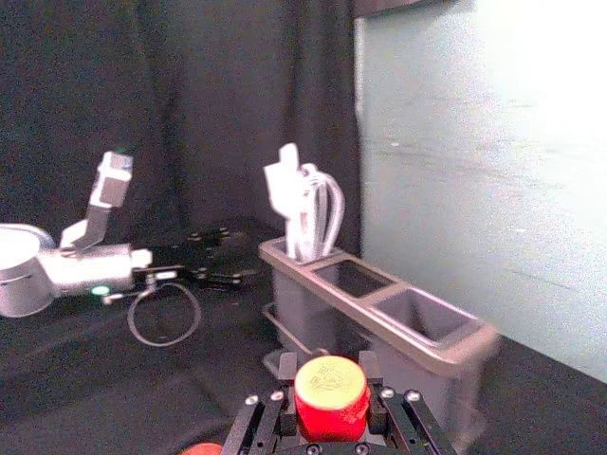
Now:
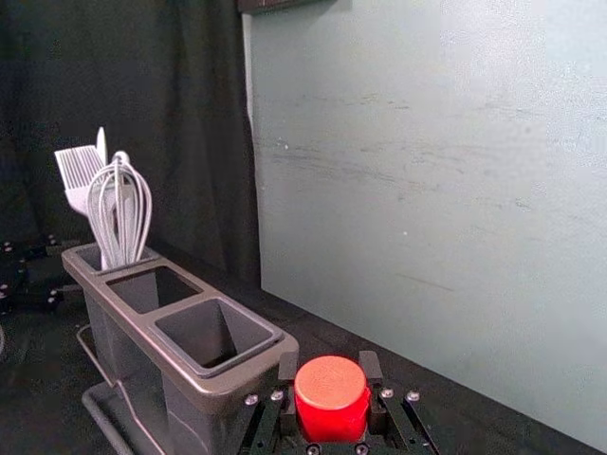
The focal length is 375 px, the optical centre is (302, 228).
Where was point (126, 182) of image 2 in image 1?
[317, 191]
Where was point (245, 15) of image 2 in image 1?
[358, 20]
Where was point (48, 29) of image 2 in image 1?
[196, 48]
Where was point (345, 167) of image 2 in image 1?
[458, 164]
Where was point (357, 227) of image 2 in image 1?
[467, 222]
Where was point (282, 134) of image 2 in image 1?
[391, 131]
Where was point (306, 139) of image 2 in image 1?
[417, 137]
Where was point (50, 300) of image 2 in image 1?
[235, 281]
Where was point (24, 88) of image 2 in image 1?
[175, 99]
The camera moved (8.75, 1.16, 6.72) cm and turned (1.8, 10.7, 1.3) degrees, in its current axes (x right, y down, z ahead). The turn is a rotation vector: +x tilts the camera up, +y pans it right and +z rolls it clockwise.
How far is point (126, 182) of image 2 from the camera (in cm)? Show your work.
Same point in image 1: (317, 191)
Lens distortion: small
Without the rotation = (317, 191) rotated by (-1.8, -10.7, -1.3) degrees = (246, 203)
Parallax in x = 246 - 126 = 120 px
Pixels from centre = 246 - 302 = -56 px
Depth = (focal length * move right - pixels from centre * move ahead) / parallax = (375 * 8.75 - (-56) * 6.72) / 120 = (3281.25 - (-376.32)) / 120 = 3657.57 / 120 = 30.5 cm
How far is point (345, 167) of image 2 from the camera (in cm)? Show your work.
Same point in image 1: (458, 164)
Lens distortion: small
Without the rotation = (458, 164) rotated by (-1.8, -10.7, -1.3) degrees = (379, 177)
Parallax in x = 379 - 345 = 34 px
Pixels from centre = 379 - 302 = 77 px
Depth = (focal length * move right - pixels from centre * move ahead) / parallax = (375 * 8.75 - 77 * 6.72) / 34 = (3281.25 - 517.44) / 34 = 2763.81 / 34 = 81.3 cm
